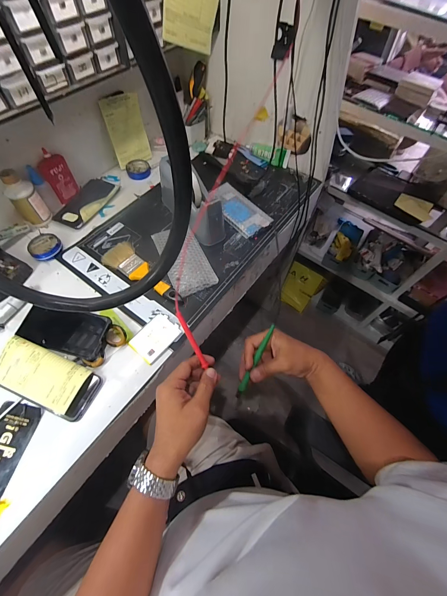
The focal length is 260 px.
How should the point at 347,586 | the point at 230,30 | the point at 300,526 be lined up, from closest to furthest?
the point at 347,586 → the point at 300,526 → the point at 230,30

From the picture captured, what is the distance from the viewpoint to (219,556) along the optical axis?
0.297 meters

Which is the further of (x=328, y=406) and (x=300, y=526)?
(x=328, y=406)

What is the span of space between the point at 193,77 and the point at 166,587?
98.6 centimetres

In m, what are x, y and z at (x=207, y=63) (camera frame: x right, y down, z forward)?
(-0.041, -0.608, 0.684)

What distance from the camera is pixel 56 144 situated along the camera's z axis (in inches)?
23.08

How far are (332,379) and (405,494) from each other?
211mm

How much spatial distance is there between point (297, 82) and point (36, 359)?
0.765 m

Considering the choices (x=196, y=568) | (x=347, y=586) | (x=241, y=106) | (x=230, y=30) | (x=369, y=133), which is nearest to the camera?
(x=347, y=586)

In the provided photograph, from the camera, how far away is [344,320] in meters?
1.355

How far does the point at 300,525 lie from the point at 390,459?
20.1 centimetres

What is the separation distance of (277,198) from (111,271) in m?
0.445

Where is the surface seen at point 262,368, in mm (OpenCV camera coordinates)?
(65, 117, 440)

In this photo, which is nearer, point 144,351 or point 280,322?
point 144,351

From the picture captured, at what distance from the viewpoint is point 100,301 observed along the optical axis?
0.306m

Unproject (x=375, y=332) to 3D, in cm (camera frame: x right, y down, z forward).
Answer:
(75.6, 17.0, 131.3)

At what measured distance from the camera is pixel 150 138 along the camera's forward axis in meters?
0.750

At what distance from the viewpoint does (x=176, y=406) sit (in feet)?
1.126

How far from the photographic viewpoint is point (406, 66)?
1374 mm

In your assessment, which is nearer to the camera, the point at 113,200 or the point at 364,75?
the point at 113,200

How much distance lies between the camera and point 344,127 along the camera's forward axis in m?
1.062

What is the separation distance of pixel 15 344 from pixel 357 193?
3.447ft

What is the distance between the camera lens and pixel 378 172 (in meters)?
1.034
